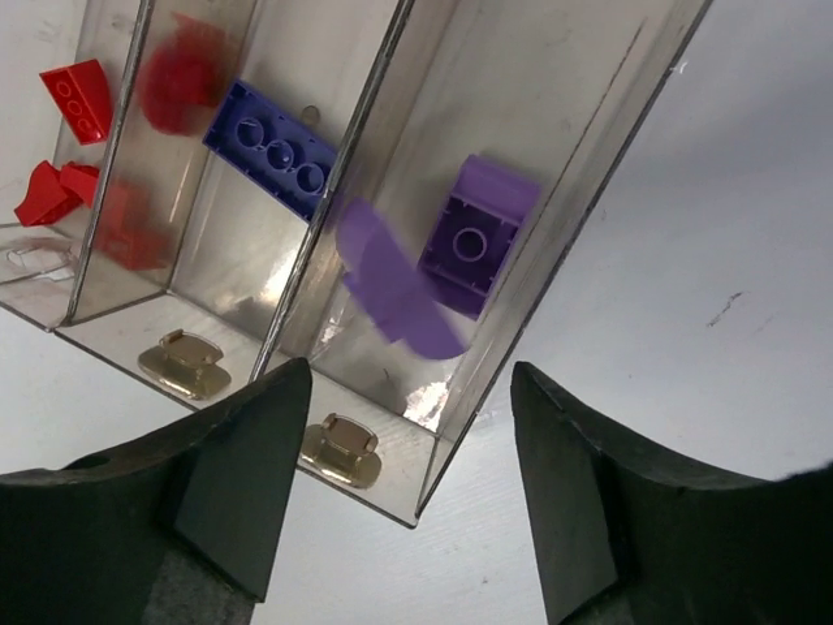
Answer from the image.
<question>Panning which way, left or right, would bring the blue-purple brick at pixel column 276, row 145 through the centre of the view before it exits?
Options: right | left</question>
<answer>left</answer>
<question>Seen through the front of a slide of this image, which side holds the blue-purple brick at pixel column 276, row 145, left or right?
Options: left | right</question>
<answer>left</answer>
